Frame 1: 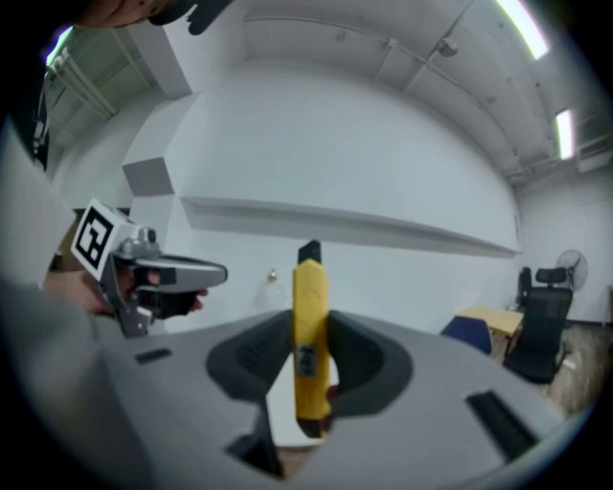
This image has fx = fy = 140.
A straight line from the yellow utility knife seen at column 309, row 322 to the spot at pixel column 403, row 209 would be 36.2 in long.
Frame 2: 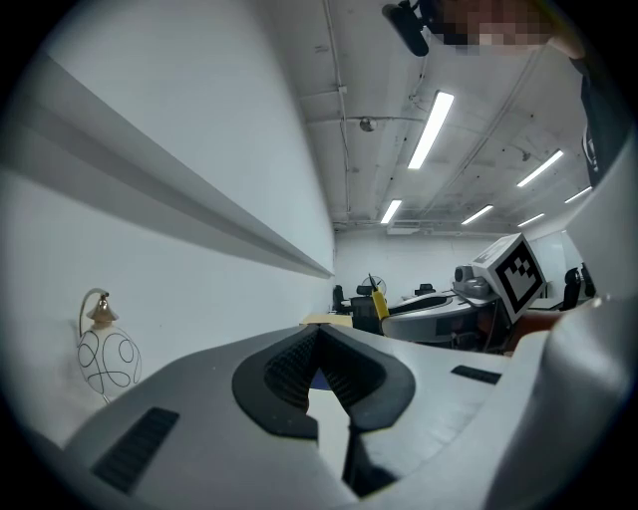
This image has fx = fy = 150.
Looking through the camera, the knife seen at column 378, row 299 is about 6.5 in away.
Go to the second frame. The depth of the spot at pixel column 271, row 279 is 43.6 in.
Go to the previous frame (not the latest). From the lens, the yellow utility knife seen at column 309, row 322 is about 4.2 in away.
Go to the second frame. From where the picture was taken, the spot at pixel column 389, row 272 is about 177.9 in away.
